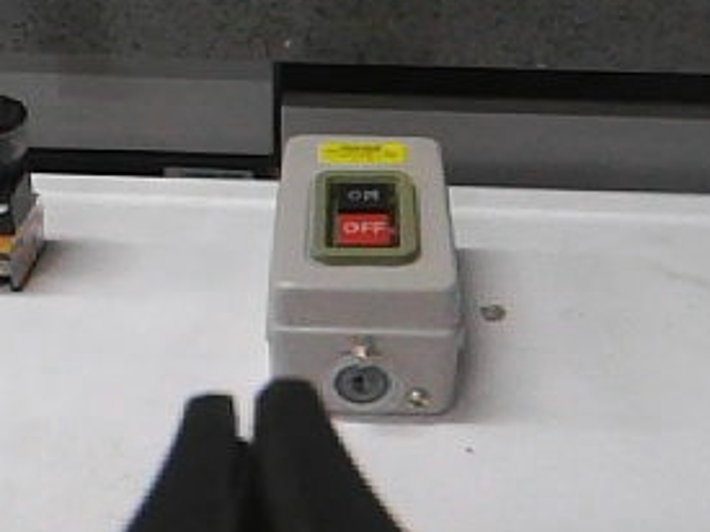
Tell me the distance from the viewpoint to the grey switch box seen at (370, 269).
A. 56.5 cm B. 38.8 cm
B
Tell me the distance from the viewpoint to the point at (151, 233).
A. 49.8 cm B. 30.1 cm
A
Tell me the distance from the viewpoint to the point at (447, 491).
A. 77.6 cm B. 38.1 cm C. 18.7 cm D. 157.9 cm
B
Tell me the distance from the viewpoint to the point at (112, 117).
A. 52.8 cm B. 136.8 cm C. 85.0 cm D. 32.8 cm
A
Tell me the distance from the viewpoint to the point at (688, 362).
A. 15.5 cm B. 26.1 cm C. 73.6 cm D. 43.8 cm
D
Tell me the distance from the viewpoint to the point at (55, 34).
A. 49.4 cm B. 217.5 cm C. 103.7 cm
A
